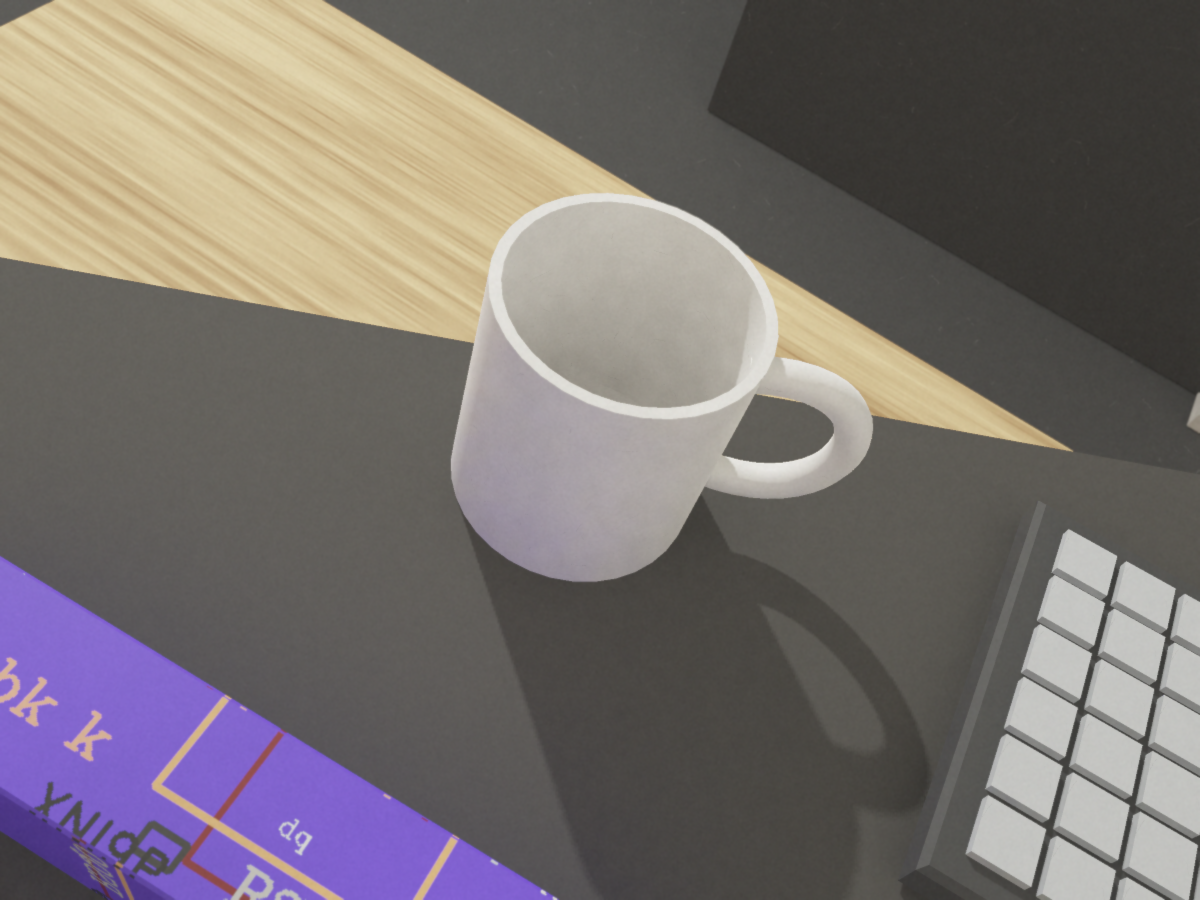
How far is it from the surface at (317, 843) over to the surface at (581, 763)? 3.3 inches.
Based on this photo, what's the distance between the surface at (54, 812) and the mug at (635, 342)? 7.5 inches.
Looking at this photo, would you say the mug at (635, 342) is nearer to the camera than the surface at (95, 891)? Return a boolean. False
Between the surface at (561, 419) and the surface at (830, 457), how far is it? 3.3 inches.
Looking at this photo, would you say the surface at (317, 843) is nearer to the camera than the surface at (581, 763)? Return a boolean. True
